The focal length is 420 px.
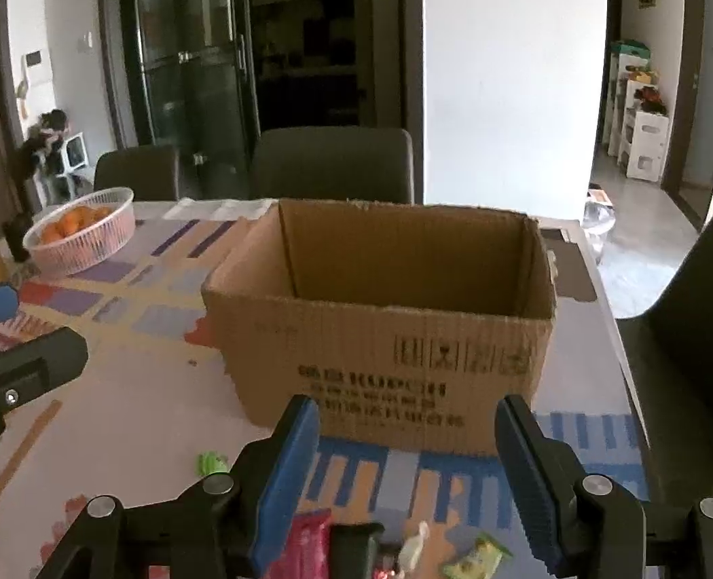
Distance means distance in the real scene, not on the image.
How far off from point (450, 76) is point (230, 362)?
1262 mm

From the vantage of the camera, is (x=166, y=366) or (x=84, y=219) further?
(x=84, y=219)

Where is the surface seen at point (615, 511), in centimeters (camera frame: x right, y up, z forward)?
(4.7, -4.2, 5.9)

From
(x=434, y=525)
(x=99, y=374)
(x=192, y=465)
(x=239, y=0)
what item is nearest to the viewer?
(x=434, y=525)

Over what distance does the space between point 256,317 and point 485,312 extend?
227 millimetres

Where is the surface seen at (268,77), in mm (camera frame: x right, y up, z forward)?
(-417, 945, 1682)

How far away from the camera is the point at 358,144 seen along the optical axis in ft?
2.751

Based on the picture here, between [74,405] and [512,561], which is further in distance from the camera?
[74,405]

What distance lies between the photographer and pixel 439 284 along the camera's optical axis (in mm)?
388

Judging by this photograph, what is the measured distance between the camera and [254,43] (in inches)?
59.39

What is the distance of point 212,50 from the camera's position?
1.549 meters

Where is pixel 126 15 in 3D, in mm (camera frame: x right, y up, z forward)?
(-1181, 1326, 1503)

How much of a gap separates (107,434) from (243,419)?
0.153 meters

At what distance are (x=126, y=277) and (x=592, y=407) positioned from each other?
66.5 centimetres

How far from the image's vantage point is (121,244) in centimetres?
70.6

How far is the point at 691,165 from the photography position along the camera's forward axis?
8.084 feet

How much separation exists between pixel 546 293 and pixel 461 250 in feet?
0.406

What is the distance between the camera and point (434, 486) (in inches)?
11.61

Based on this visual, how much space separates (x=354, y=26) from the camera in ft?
4.831

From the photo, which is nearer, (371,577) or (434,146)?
(371,577)

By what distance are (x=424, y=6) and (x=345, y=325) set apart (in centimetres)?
129.7

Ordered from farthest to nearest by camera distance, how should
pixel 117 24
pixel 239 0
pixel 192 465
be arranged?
pixel 117 24 → pixel 239 0 → pixel 192 465

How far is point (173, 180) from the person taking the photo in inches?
36.05
